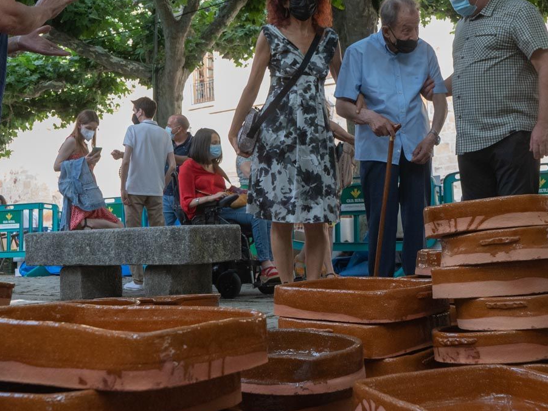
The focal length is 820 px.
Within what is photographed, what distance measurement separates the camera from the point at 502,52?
3.76 m

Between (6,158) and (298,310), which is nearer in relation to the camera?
(298,310)

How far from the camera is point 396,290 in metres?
2.41

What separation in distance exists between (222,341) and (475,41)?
275 cm

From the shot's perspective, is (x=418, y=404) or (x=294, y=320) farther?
(x=294, y=320)

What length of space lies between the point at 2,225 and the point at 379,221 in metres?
11.5

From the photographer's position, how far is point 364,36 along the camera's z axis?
33.4ft

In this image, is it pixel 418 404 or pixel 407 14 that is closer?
pixel 418 404

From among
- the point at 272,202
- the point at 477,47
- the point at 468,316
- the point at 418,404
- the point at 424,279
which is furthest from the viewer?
the point at 272,202

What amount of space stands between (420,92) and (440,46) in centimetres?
1990

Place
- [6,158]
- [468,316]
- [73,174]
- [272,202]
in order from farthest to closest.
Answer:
[6,158]
[73,174]
[272,202]
[468,316]

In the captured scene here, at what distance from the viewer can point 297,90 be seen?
4.61 metres

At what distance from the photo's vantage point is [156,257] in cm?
549

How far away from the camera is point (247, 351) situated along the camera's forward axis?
5.09 ft

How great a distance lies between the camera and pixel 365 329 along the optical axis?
2381mm

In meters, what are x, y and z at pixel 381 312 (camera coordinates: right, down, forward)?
(0.31, 0.31, 2.39)

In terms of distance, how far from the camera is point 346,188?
946 cm

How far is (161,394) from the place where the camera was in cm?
144

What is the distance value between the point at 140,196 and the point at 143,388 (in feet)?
26.6

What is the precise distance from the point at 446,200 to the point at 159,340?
26.4 ft

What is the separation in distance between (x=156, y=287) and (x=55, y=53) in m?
2.47

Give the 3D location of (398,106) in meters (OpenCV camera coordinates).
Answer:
(0.70, -0.55, 4.58)

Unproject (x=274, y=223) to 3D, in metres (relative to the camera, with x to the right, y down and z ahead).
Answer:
(0.00, 0.10, 4.55)
